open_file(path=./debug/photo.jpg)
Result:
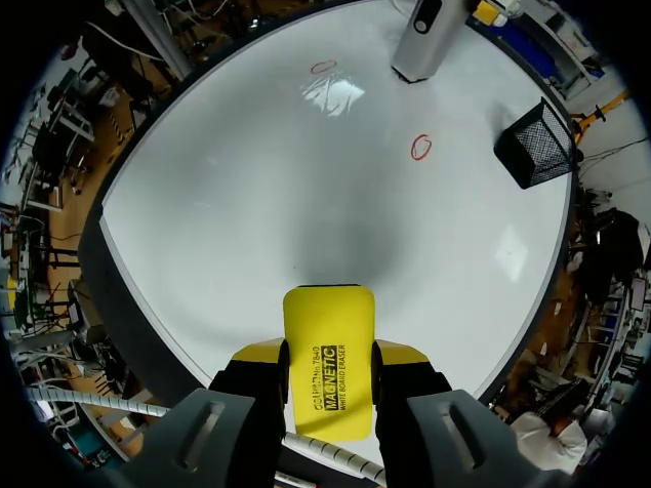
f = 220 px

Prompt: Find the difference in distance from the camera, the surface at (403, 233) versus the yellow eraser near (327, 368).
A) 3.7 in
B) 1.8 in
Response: A)

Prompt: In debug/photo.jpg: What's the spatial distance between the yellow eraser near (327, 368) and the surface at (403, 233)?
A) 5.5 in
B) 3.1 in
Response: A)

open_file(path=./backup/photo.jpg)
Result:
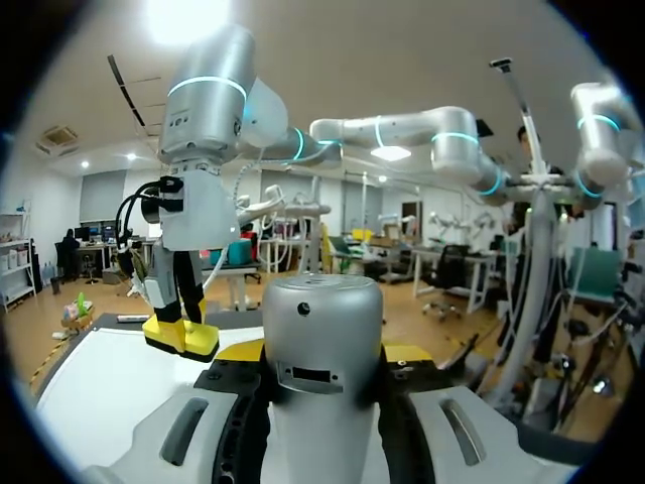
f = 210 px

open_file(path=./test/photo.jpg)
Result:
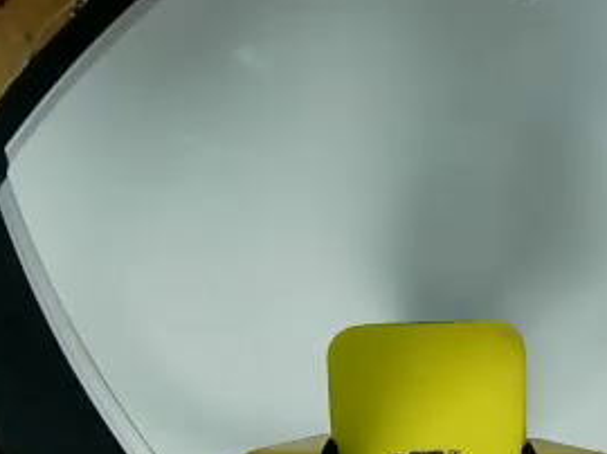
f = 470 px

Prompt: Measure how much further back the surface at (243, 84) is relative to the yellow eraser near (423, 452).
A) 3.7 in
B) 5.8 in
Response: B)

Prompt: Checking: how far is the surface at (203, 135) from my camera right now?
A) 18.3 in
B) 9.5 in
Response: B)

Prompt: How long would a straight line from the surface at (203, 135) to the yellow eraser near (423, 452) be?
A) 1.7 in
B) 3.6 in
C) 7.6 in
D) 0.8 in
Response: C)

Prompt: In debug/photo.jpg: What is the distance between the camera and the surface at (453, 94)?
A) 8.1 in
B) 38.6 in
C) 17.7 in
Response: A)

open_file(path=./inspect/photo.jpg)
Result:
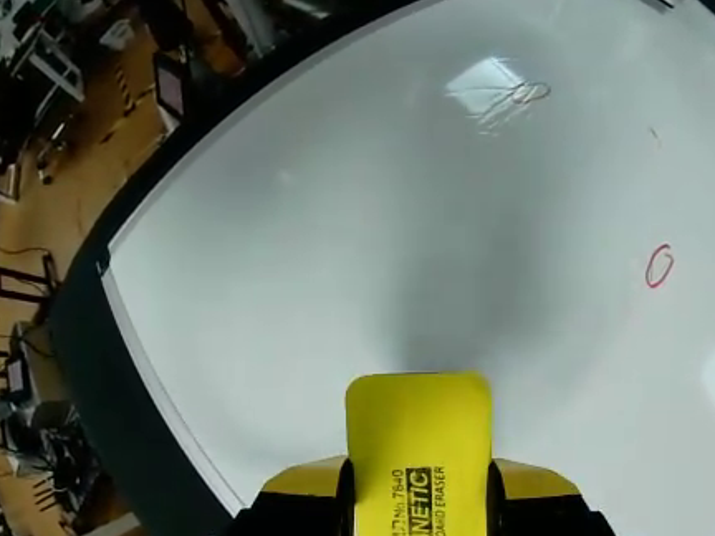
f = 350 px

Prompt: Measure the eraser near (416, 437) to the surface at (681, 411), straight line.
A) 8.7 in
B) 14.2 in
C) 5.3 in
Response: A)

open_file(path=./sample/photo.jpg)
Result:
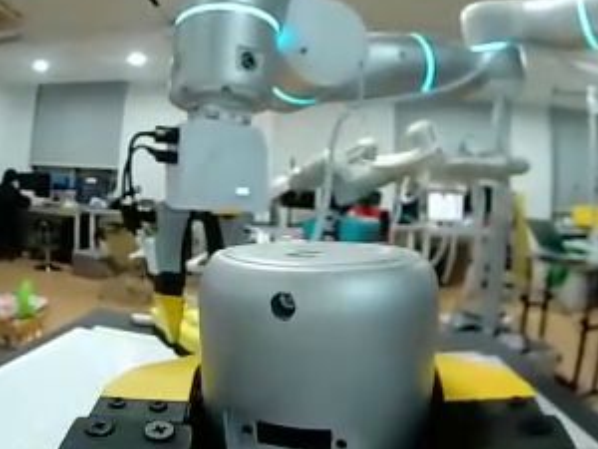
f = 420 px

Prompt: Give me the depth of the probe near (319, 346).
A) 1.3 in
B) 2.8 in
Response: B)

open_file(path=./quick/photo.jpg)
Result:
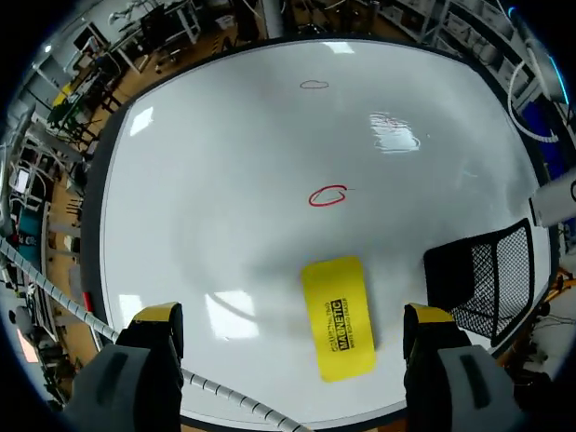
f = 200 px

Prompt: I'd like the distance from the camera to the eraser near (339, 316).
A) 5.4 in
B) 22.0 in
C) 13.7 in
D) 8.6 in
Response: A)

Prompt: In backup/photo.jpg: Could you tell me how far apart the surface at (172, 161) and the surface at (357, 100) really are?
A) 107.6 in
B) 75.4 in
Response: A)

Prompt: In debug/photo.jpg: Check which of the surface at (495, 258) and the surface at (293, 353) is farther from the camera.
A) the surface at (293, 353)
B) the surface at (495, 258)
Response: B)

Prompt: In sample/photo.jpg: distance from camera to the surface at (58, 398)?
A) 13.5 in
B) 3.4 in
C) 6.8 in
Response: A)

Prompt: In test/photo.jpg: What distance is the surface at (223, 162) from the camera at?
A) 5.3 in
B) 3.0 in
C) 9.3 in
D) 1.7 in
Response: C)

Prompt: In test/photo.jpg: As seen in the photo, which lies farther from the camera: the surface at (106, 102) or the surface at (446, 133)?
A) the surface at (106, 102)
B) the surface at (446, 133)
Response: A)

